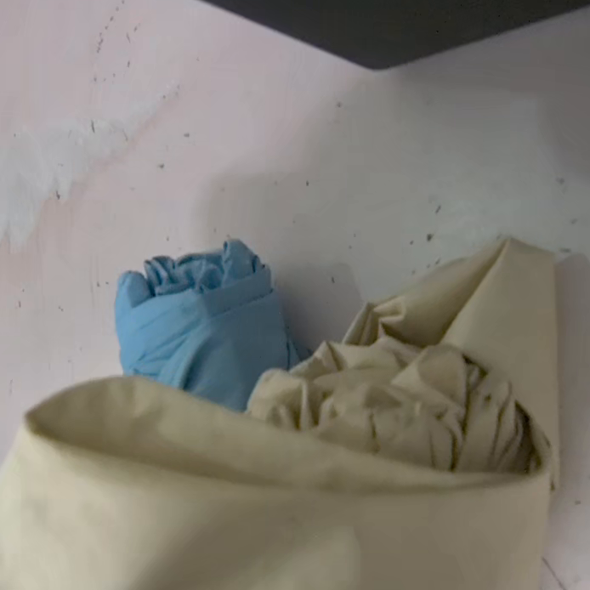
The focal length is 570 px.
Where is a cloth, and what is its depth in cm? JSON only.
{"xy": [201, 328], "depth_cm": 15.5}
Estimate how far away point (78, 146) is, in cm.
31.3
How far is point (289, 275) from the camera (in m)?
0.20
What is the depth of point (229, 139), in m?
0.22
